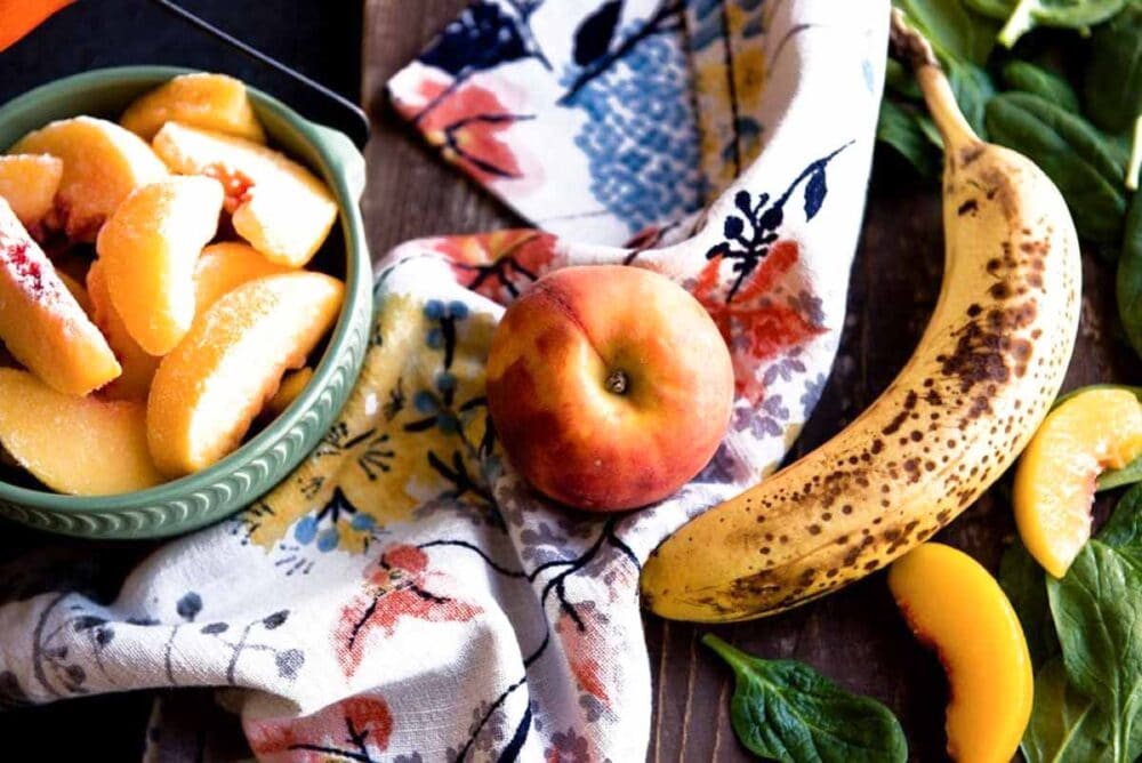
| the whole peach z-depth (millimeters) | 559 |
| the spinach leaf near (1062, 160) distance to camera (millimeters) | 624 |
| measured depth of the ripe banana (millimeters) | 559 |
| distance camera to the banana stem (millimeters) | 617 |
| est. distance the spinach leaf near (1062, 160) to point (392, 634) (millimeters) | 269 |
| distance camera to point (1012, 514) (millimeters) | 597 |
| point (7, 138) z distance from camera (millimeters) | 579 |
